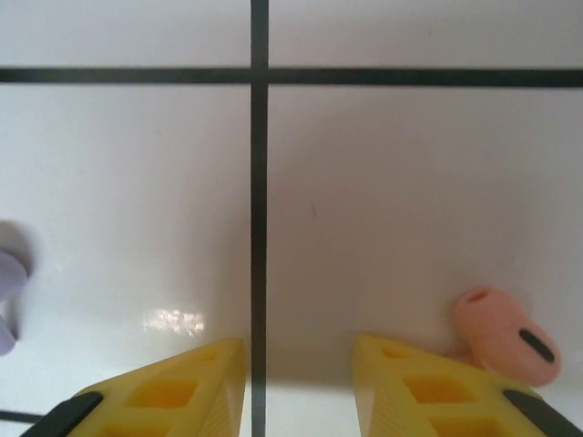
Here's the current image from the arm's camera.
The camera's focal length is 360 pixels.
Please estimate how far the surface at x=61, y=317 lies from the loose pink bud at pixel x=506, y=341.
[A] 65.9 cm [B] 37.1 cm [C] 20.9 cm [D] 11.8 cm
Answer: D
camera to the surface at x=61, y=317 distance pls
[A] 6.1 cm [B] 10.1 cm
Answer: B
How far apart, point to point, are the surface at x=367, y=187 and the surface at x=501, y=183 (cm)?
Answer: 2.9 cm
